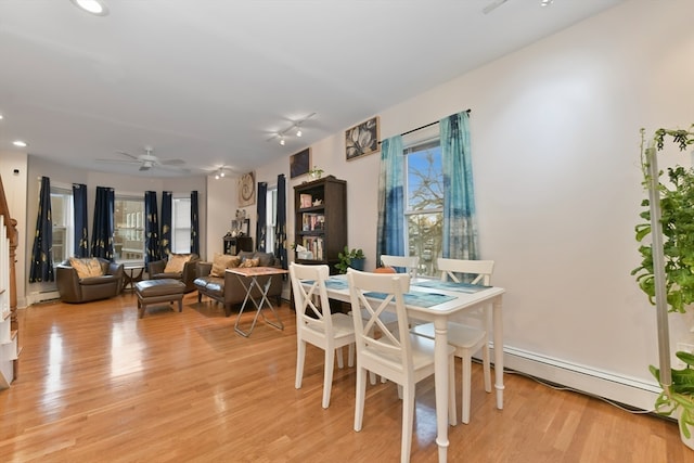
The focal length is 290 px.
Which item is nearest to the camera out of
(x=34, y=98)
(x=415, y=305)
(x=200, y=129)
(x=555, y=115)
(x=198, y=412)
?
(x=415, y=305)

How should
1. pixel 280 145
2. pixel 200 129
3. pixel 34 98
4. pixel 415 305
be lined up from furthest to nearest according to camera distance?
1. pixel 280 145
2. pixel 200 129
3. pixel 34 98
4. pixel 415 305

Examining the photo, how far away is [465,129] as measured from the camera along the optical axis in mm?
2738

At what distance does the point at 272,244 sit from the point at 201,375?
3.47 metres

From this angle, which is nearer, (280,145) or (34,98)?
(34,98)

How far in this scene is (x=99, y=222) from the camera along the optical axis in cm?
625

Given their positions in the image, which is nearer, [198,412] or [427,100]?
[198,412]

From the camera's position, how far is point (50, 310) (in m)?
4.68

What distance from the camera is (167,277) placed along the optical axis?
5.71 meters

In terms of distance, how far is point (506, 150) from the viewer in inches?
99.5

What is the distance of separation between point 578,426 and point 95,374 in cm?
360

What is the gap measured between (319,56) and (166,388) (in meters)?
2.95

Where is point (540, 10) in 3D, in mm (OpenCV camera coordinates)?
(1357, -1551, 2021)

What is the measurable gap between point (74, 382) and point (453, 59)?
416 cm

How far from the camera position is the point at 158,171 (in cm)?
647

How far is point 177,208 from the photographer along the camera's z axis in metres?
7.28

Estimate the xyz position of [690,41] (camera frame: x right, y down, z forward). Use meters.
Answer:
(2.10, -1.16, 1.76)

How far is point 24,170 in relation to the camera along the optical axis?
15.9 feet

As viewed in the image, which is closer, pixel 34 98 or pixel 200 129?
pixel 34 98

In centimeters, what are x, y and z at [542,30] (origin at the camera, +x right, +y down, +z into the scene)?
(151, -155, 222)

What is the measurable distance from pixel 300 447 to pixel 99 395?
166 centimetres

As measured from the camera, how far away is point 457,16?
6.74 ft

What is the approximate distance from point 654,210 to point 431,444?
1.73 meters
